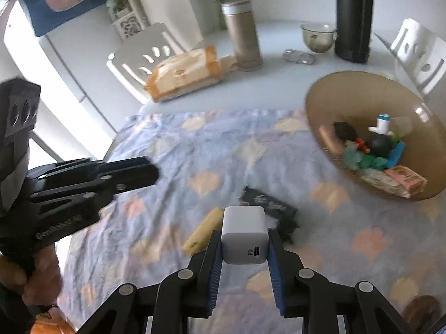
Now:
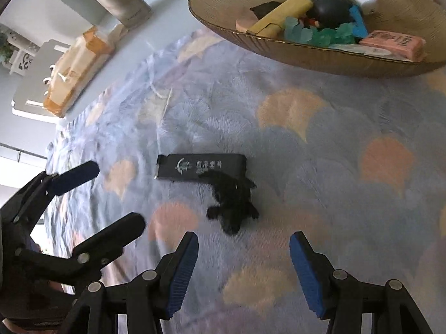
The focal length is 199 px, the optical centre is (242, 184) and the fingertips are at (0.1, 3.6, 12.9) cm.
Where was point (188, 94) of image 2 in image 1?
[276, 157]
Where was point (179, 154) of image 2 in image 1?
[259, 191]
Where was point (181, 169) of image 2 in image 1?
[257, 201]
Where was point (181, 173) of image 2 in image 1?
[256, 203]
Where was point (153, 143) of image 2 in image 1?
[240, 174]
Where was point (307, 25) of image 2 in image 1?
[361, 149]
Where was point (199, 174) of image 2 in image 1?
[269, 209]
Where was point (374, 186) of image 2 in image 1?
[357, 253]
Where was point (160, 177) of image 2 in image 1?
[241, 198]
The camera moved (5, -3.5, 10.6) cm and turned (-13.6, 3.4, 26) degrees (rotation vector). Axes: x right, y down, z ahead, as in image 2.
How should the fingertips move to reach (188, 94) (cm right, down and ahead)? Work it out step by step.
In image 1: (276, 157)
Lens distortion: too large to triangulate
Estimated depth ≈ 18.2 cm
Right of the camera ≈ -5.5 cm
Down from the camera ≈ -9.2 cm
Offset = (right, down, depth) - fingertips = (-5.5, -9.2, 18.2) - (0.1, 3.6, 12.9) = (-5.6, -12.8, 5.3) cm
Is that point where the fingertips would close? no
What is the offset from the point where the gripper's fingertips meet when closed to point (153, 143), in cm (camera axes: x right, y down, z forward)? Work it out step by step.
In image 1: (240, 174)
Lens distortion: too large to triangulate
Estimated depth ≈ 18.5 cm
Right of the camera ≈ -9.1 cm
Down from the camera ≈ -4.2 cm
Offset = (right, down, depth) - fingertips = (-9.1, -4.2, 18.5) - (0.1, 3.6, 12.9) = (-9.2, -7.8, 5.6) cm
Is that point where the fingertips would close? no
